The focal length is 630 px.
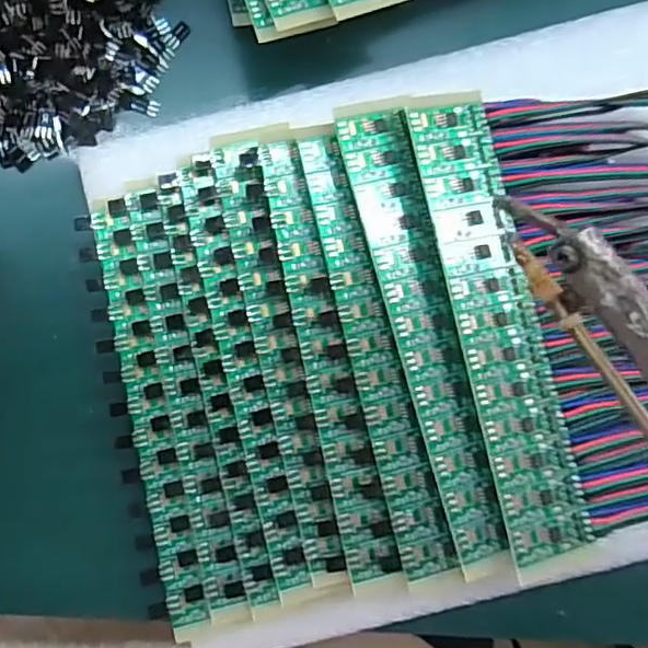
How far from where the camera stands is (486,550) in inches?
9.27

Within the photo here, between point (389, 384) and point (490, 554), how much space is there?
0.207 ft

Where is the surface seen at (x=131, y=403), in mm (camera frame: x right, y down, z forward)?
(-73, 30, 234)

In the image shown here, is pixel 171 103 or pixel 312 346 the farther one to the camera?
pixel 171 103

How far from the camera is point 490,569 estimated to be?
0.236 m

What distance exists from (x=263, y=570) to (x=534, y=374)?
0.117 meters

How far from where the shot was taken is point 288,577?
234 mm

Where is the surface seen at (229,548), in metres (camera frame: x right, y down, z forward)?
(-0.036, 0.081, 0.236)

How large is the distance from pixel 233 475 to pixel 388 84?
0.164 meters

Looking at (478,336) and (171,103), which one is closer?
(478,336)

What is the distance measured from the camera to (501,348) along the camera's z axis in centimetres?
23.6

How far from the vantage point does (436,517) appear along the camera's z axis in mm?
238

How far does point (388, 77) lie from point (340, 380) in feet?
0.408

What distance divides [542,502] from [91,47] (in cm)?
23.9

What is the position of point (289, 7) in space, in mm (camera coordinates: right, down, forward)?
(-13, -119, 229)

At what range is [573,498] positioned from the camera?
0.800 ft

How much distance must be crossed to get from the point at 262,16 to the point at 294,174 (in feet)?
0.203

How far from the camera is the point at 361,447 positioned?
0.235 m

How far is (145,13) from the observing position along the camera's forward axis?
25.0 centimetres

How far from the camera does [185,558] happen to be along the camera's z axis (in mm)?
235
